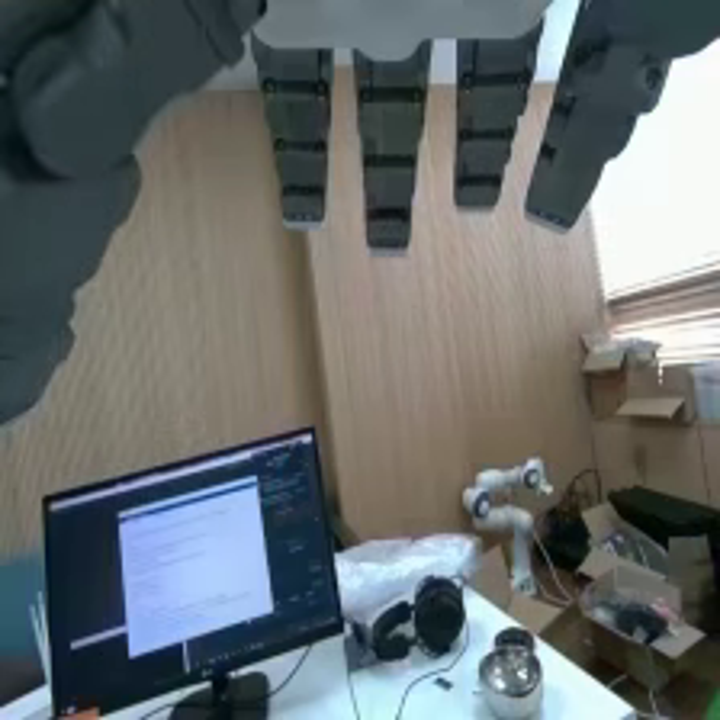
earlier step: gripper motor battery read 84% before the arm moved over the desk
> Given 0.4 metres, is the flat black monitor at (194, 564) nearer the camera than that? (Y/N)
N
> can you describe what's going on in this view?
a dark robotic hand hangs into the top of the view, over a white desk with a lit screen, headphones and a shiny silver container. behind it there's a wood-grain wall, with a white robot arm and some open cardboard boxes off to the right. bright light comes in through a window with blinds.
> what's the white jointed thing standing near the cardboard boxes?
a small robot arm
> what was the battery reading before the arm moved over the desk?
it read 84%.
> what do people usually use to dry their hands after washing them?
a towel
